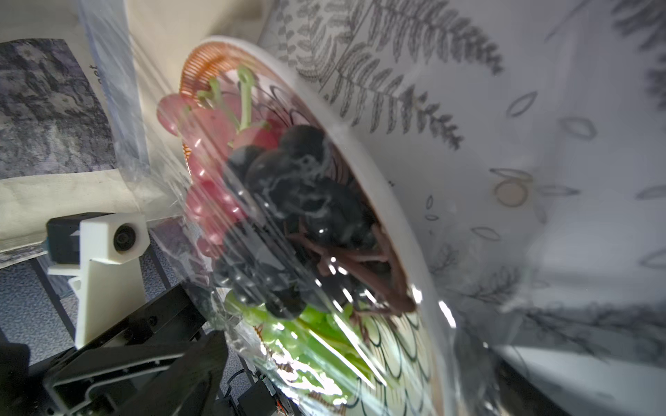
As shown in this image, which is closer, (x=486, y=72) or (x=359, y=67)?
(x=486, y=72)

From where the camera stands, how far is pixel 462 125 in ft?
0.232

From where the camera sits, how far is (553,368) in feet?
0.247

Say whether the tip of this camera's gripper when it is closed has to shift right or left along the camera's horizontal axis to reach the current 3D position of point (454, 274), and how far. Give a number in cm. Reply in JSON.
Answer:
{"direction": "right", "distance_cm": 4.5}

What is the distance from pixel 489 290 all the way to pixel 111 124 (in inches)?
19.24

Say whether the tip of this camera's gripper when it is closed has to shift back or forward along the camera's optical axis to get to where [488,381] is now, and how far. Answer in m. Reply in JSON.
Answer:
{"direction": "back", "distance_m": 0.027}

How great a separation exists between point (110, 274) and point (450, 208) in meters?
0.232

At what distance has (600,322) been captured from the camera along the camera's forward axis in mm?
63

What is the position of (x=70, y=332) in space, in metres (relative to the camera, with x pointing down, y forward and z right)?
(0.257, 0.525, -0.599)

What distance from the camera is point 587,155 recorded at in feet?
0.177

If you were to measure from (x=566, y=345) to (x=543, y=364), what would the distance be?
0.012m

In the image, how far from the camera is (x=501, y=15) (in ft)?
0.185

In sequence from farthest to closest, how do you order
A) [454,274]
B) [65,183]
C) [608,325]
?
[65,183] → [454,274] → [608,325]

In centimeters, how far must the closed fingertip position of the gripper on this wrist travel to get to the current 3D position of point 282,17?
13.8

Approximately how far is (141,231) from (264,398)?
39.8cm

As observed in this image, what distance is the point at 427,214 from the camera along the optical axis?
0.089m

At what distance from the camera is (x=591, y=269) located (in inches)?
2.38

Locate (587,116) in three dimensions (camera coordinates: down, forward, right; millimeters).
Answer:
(-19, 52, 56)

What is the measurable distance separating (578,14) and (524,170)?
0.032 meters

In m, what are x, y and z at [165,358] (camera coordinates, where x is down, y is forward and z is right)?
(0.088, 0.147, -0.108)

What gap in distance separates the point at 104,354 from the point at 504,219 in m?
0.212

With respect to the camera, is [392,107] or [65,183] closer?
[392,107]

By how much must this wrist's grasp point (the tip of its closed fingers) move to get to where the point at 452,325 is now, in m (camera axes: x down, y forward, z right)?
(-0.006, 0.003, 0.048)

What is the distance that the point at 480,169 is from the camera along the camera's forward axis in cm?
7.1

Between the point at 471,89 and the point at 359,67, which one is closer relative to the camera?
the point at 471,89

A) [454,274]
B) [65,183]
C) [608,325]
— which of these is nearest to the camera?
[608,325]

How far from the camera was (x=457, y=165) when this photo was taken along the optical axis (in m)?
0.075
